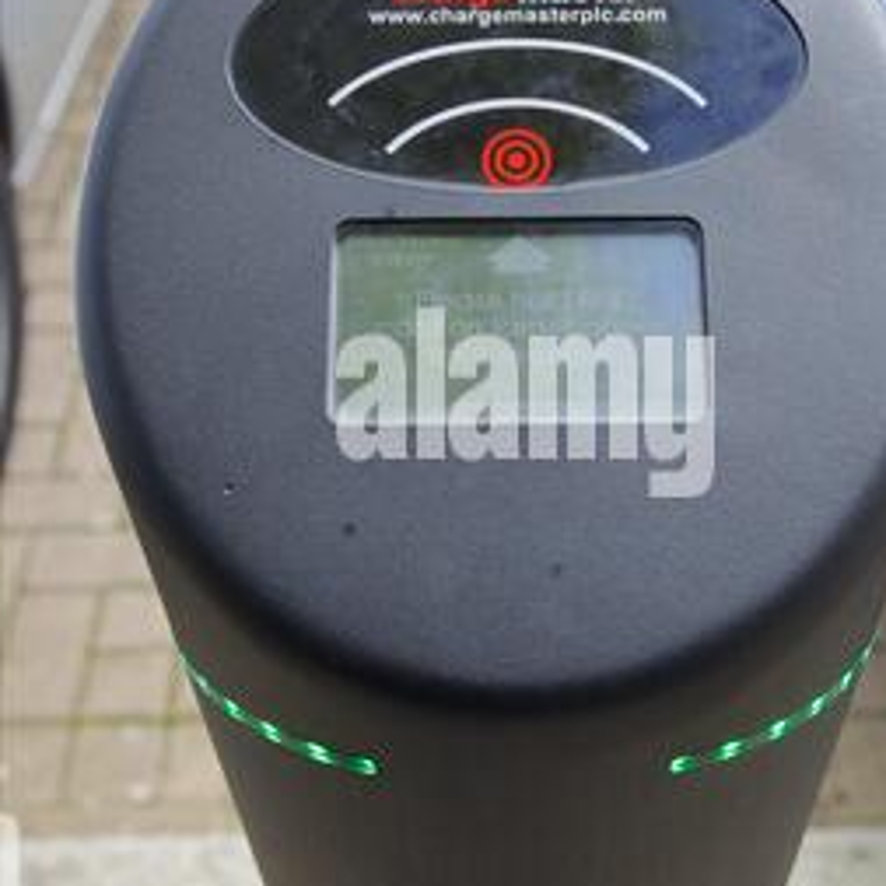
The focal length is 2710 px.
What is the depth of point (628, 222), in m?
0.658
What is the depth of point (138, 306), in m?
0.654
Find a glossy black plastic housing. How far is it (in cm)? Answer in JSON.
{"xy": [523, 572], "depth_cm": 62.5}
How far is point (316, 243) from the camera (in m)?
0.655
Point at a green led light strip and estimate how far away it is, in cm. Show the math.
Location: (775, 723)
Edges: (674, 775), (873, 649)
Apparent size = sqrt((873 - 674)^2 + (775 - 649)^2) = 236 px
True size: about 5.7 cm
Depth = focal length * true size / apparent size = 2710 * 5.7 / 236 = 65.5 cm
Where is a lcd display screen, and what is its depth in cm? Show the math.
Location: (520, 316)
Edges: (334, 316), (702, 316)
Apparent size = 702 - 334 = 368 px
True size: about 8.8 cm
Depth = focal length * true size / apparent size = 2710 * 8.8 / 368 = 64.8 cm
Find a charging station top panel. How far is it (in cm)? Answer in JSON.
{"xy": [523, 243], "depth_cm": 66.0}
